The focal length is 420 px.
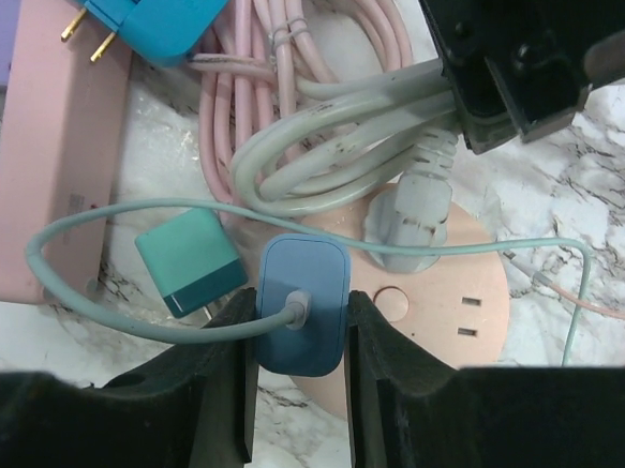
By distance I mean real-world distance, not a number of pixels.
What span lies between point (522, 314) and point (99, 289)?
244 millimetres

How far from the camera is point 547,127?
7.7 centimetres

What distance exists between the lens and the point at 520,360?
25.3 centimetres

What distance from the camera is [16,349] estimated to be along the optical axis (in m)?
0.214

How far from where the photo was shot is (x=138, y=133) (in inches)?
8.87

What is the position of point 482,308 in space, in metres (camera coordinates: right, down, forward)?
(0.076, 0.033, 0.185)

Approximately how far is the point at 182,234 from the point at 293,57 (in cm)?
9.7

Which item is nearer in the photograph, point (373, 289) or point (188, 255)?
point (373, 289)

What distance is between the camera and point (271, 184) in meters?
0.150

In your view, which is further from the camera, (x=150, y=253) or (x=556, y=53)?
(x=150, y=253)

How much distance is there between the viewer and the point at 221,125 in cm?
21.5

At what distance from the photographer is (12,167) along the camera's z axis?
0.572 ft

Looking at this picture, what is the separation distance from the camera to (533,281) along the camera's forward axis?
256 mm

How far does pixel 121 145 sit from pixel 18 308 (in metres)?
0.099

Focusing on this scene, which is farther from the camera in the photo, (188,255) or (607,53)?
(188,255)

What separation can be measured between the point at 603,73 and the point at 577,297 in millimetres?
226

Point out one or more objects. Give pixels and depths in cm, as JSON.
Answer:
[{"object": "teal plug", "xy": [190, 266], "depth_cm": 20.2}, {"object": "blue two-pin plug", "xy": [147, 17], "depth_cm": 17.6}, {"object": "grey-white plug", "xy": [415, 226], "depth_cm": 16.0}]

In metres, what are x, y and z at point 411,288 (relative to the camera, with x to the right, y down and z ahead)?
(0.043, 0.024, 0.182)
